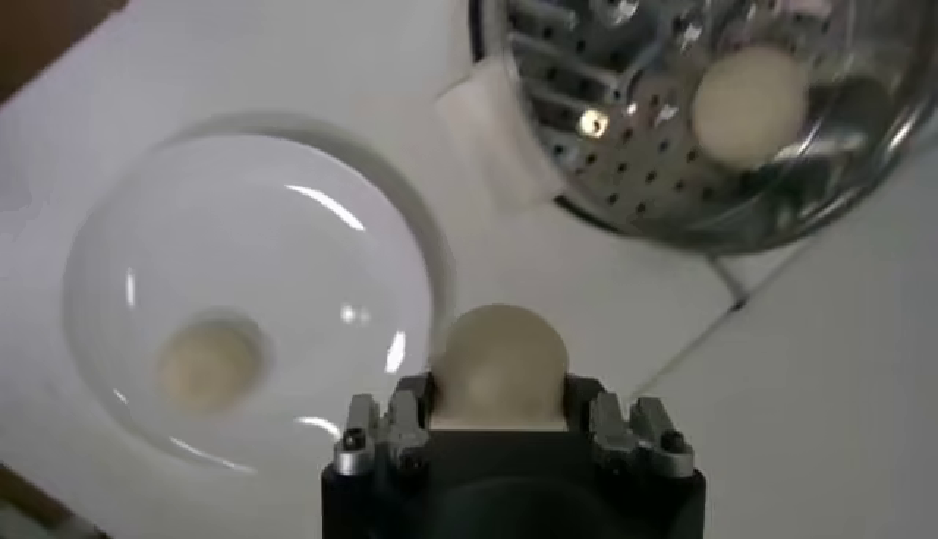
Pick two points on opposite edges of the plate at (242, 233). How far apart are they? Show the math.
Real span ≈ 32.5 cm
Opposite edges: (108, 411), (373, 186)
Span in pixels = √((373 − 108)² + (411 − 186)²) = 348 px
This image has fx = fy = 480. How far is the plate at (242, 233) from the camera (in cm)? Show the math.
Distance from the camera = focal length × real span / span in pixels = 480 × 32.5 / 348 = 44.8 cm
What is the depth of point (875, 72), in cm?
32.6
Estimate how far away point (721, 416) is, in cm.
57.9
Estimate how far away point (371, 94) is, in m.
0.433
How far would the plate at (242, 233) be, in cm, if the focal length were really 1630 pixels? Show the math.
Distance from the camera = focal length × real span / span in pixels = 1630 × 32.5 / 348 = 152.2 cm
